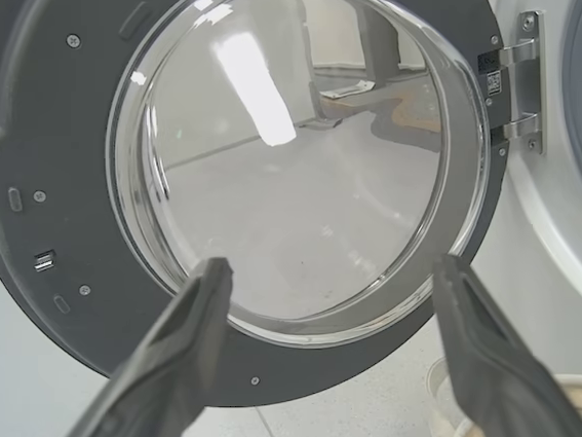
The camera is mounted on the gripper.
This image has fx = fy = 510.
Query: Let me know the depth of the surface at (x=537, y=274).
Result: Maybe 571 millimeters.
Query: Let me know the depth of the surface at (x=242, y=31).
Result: Maybe 386 millimeters.
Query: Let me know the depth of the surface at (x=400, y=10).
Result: Maybe 407 millimeters.
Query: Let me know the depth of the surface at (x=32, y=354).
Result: Maybe 1110 millimeters.
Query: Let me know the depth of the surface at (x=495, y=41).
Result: Maybe 465 millimeters.
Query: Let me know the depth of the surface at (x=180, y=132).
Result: Maybe 391 millimeters.
